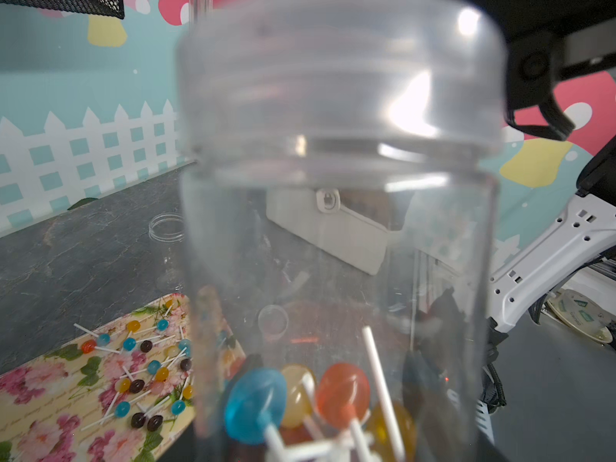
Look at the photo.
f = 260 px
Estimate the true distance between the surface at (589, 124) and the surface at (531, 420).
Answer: Approx. 53.0 cm
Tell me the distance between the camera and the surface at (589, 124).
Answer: Approx. 45.7 cm
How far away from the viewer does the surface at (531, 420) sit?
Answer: Approx. 41.1 cm
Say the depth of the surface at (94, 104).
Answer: Approx. 54.8 cm
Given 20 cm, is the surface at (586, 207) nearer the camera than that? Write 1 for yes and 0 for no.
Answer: 0
